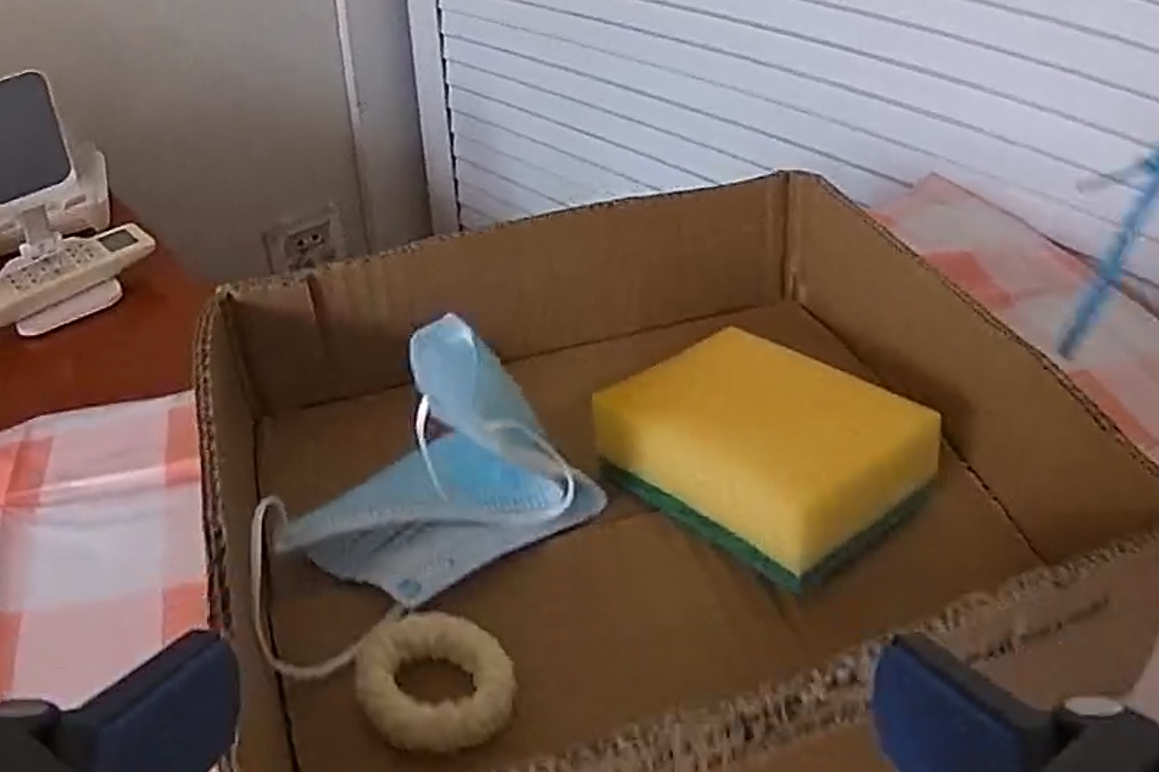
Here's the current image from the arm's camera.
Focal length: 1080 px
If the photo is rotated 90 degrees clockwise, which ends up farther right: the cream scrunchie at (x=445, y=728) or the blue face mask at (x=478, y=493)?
the blue face mask
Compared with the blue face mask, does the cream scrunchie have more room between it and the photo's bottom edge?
no
